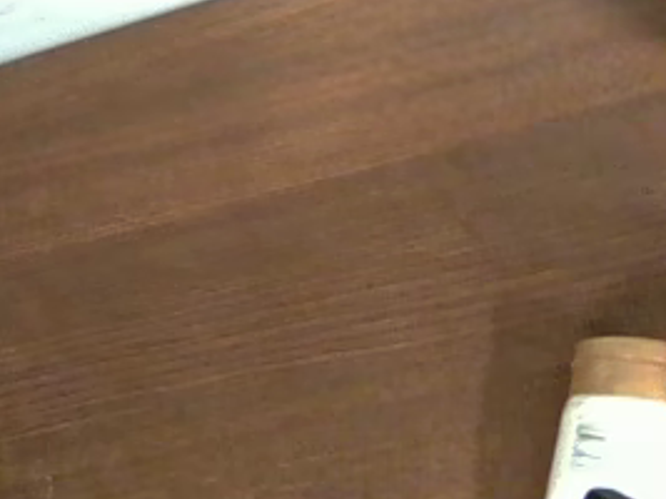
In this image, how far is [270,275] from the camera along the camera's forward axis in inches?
17.60

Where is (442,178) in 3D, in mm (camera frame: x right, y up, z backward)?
(57, 39, -461)

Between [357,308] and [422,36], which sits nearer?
[357,308]

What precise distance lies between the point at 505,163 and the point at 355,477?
0.19 m

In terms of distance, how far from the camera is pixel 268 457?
410 millimetres

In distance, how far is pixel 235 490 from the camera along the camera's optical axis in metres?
0.41

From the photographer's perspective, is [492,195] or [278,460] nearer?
[278,460]

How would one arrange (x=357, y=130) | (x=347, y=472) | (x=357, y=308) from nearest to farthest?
(x=347, y=472)
(x=357, y=308)
(x=357, y=130)

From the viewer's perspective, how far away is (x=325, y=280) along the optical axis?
444 mm

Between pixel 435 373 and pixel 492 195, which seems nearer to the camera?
pixel 435 373

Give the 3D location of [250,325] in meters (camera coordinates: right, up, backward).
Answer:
(-0.045, -0.041, -0.437)

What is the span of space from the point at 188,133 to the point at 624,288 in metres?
0.25

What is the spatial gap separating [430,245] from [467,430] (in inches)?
3.85

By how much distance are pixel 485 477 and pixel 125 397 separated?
0.18 m

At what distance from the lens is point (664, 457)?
1.178 feet

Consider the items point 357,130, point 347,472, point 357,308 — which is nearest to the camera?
point 347,472

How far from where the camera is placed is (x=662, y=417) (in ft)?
1.20

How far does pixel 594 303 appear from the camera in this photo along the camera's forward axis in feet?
1.41

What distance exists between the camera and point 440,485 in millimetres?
401

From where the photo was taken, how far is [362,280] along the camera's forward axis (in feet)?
1.45

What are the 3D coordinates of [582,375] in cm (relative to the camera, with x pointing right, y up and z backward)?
(10.9, -5.6, -38.8)

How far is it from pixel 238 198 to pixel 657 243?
216 mm

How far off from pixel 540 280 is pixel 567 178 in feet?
0.20
